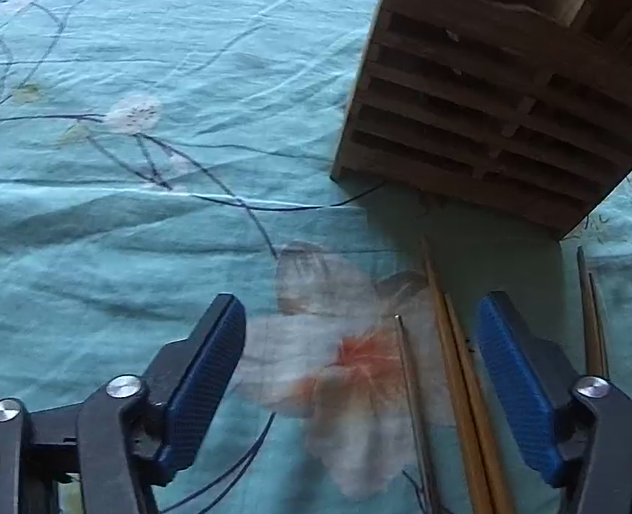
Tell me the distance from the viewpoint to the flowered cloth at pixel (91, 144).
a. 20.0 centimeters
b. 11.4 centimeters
a

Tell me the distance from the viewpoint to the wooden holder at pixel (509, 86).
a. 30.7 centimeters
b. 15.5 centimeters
b

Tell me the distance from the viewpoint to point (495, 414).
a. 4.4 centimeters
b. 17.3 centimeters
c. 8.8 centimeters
b

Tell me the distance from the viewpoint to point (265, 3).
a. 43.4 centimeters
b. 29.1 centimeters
b

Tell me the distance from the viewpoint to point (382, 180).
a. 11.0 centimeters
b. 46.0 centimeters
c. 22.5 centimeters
c

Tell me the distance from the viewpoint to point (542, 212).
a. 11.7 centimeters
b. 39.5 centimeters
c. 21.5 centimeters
c

